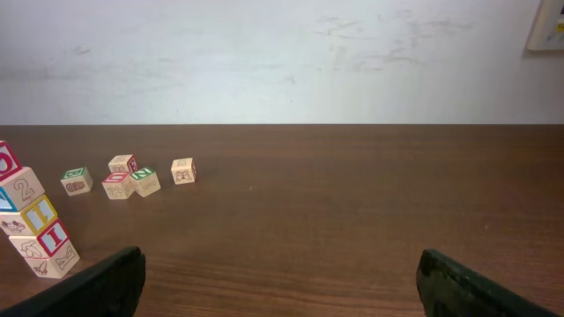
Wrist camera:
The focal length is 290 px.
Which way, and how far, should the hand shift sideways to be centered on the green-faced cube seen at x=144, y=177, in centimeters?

20.1 centimeters left

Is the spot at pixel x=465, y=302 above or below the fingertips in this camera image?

below

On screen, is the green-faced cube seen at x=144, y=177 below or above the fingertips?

above

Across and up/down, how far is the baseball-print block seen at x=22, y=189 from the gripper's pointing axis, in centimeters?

24.2 centimeters left, then 6.6 centimeters down

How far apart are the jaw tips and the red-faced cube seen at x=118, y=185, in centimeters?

39.3 centimeters

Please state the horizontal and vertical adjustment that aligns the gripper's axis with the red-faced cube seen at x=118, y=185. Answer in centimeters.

23.5 centimeters left, then 13.6 centimeters down

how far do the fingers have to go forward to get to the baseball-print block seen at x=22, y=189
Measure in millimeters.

155 millimeters

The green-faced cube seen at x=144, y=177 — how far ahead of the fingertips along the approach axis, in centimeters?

29.5 centimeters

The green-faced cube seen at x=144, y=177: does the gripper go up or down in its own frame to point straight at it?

down

